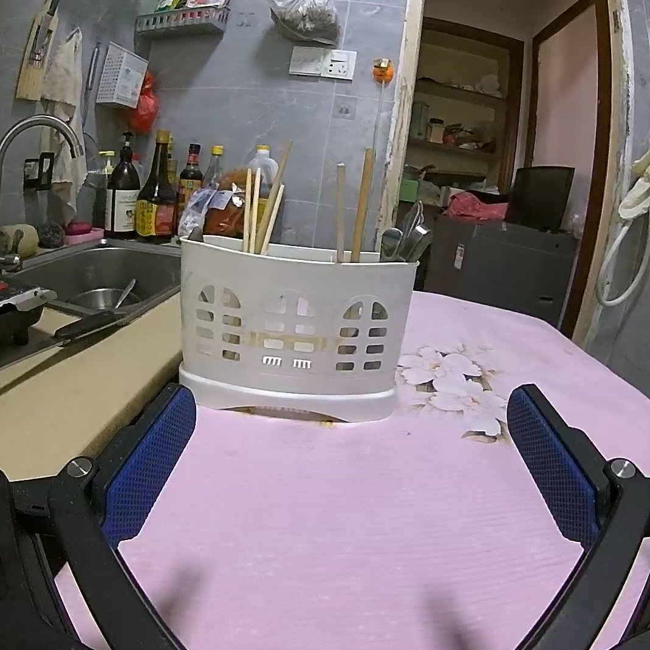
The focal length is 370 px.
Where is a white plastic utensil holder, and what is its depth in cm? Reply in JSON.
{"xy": [290, 327], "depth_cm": 26.3}
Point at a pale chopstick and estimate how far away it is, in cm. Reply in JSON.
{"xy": [279, 193], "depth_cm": 32.8}
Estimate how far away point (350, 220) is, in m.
0.983
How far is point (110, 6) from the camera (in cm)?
60.7
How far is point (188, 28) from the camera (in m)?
0.789
